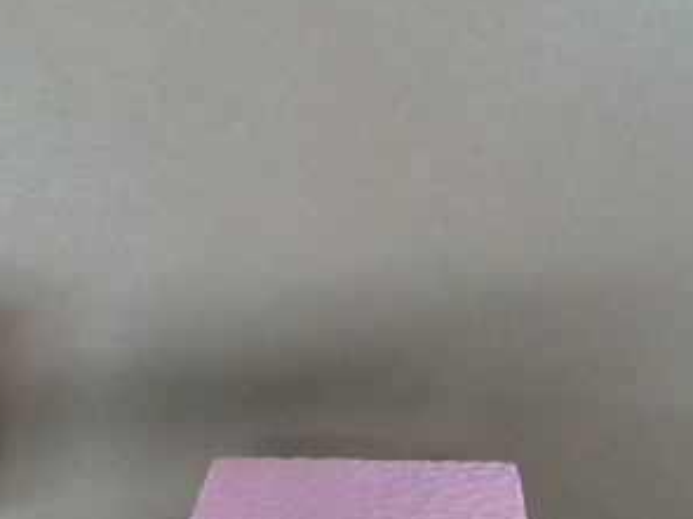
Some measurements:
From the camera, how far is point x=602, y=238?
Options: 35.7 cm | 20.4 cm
20.4 cm
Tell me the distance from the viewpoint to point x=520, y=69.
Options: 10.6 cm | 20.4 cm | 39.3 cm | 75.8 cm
20.4 cm
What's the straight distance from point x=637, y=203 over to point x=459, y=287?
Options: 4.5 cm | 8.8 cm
4.5 cm
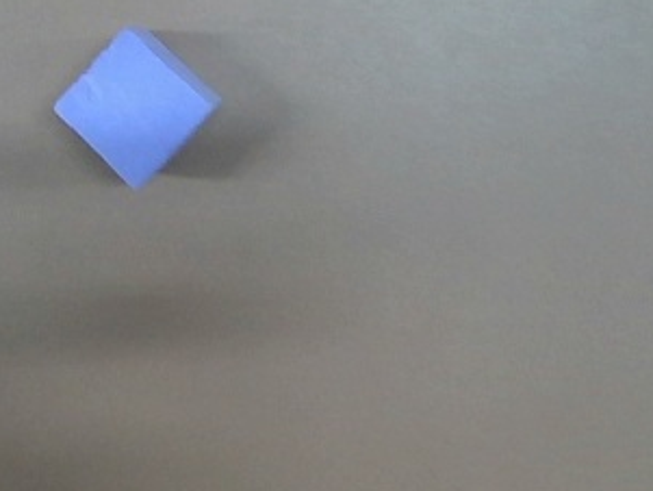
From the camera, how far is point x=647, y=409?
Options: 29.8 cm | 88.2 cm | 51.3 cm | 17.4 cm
51.3 cm
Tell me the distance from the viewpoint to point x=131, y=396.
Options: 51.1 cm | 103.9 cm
51.1 cm
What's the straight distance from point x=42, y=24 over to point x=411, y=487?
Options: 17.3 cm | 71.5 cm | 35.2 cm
35.2 cm
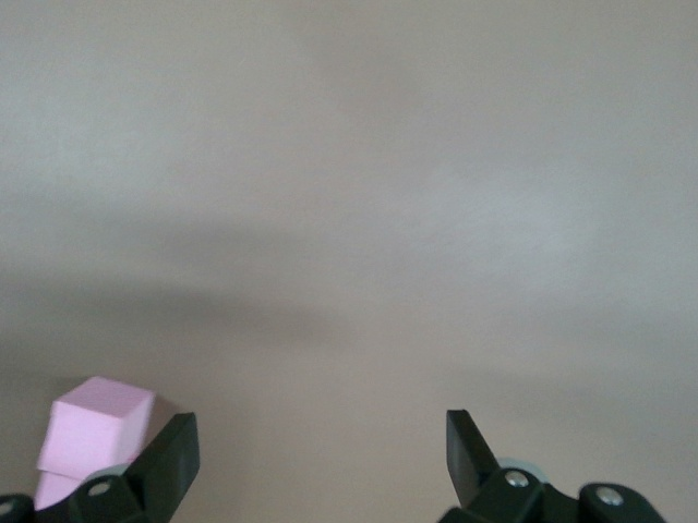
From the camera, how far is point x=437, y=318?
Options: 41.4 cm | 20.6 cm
41.4 cm
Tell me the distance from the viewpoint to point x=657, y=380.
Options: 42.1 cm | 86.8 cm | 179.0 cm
42.1 cm
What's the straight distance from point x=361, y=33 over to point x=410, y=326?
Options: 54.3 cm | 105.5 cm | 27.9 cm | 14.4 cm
27.9 cm
